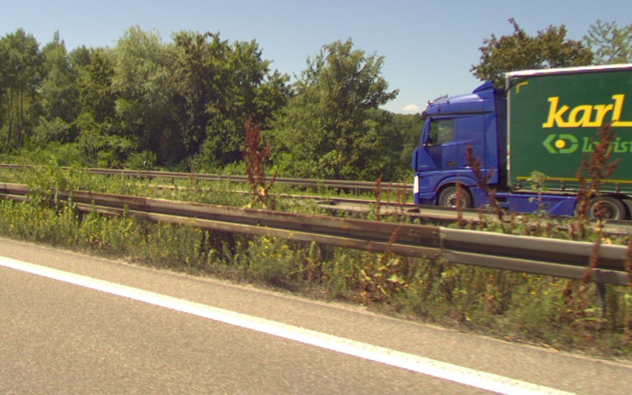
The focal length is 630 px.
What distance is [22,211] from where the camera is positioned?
31.1 feet

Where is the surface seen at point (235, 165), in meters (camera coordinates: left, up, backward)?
(5.06, 1.92, -39.56)

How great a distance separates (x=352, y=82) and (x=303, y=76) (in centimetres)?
698

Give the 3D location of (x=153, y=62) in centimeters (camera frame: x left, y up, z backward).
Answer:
(1084, 882, -4061)

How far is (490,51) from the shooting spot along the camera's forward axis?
30.9 meters

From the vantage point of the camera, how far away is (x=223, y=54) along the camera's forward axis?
1500 inches

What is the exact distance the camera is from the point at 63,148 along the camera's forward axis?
52.1 metres

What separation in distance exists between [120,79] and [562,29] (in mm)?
26585

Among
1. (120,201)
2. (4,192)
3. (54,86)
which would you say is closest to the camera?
(120,201)

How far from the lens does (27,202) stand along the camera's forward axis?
1009cm

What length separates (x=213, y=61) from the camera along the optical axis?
4179 centimetres

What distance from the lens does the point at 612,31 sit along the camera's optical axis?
2875cm

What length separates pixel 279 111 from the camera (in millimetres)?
39248

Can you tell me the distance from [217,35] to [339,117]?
1167 centimetres

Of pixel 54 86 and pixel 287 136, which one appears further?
pixel 54 86

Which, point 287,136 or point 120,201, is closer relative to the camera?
point 120,201

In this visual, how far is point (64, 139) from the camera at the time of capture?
50.3 m

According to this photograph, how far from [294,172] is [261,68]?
341 inches

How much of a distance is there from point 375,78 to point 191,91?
12.8 meters

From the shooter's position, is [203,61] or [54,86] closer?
[203,61]

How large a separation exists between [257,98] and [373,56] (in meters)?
8.34

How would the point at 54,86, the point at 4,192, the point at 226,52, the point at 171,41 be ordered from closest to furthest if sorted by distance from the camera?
the point at 4,192, the point at 226,52, the point at 171,41, the point at 54,86

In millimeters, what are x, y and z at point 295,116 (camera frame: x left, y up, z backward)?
(1145, 4324, -34507)
